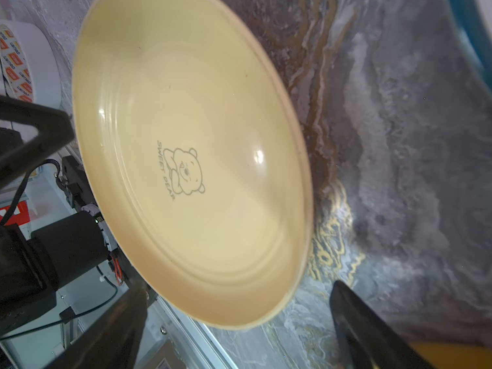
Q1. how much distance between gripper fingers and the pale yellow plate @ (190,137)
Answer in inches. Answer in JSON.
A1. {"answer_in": 3.6}

